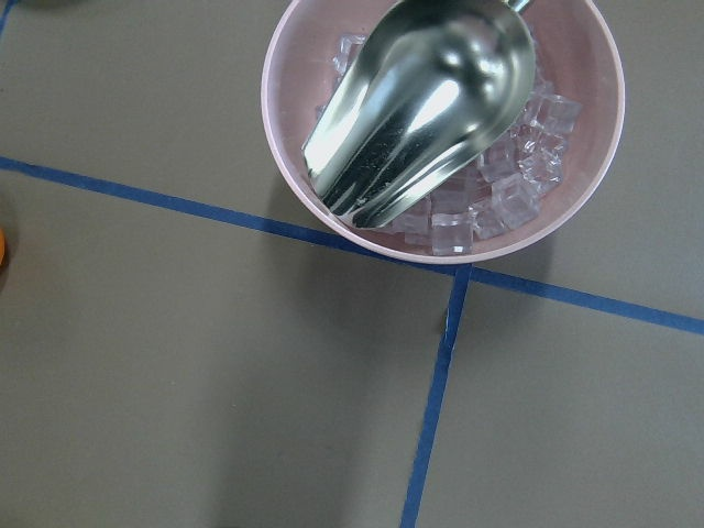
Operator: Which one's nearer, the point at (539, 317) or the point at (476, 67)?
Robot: The nearer one is the point at (476, 67).
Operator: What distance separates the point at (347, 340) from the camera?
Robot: Roughly 35.6 cm.
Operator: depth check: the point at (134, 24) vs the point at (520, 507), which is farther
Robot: The point at (134, 24), I'd say.
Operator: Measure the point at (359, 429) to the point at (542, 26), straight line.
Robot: roughly 28.8 cm
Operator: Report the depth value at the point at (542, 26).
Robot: Roughly 32.0 cm.
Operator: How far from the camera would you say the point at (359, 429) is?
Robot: The depth is 34.6 cm.
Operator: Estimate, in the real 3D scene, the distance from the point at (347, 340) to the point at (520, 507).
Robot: Around 15.8 cm, point to point.
